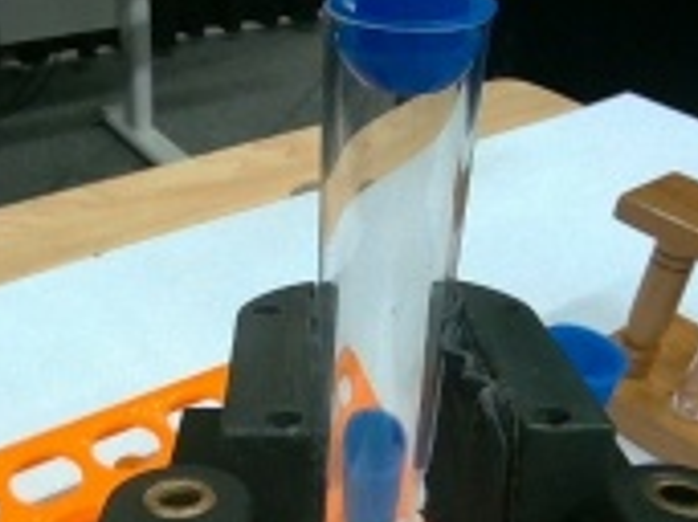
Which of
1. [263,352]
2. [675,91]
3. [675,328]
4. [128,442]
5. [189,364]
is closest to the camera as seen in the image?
[263,352]

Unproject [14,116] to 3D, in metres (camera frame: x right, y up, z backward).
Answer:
(-0.738, 0.318, -1.930)

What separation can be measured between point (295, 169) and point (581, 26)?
0.883 m

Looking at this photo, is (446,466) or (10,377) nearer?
(446,466)

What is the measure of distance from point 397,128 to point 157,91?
213.5cm

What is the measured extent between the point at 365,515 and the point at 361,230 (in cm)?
3.2

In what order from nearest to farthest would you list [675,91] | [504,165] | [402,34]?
[402,34] → [504,165] → [675,91]

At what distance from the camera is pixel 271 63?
2.345m

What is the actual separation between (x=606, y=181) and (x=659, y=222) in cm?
22.4

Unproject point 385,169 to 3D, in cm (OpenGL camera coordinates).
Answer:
(0.3, 0.7, -6.9)

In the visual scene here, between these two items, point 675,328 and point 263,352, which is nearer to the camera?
point 263,352

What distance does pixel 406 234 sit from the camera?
0.071 meters

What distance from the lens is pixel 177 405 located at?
0.797ft

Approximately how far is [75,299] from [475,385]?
0.993 feet

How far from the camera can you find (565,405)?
3.05 inches

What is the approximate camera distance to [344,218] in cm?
7.2

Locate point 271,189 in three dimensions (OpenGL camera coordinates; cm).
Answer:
(-4.4, 4.0, -50.2)

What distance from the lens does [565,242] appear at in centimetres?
44.4

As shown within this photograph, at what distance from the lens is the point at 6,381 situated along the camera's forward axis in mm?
313

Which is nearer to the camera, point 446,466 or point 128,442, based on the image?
point 446,466

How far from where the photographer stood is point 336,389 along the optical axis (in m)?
0.080

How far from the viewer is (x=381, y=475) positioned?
0.277 feet
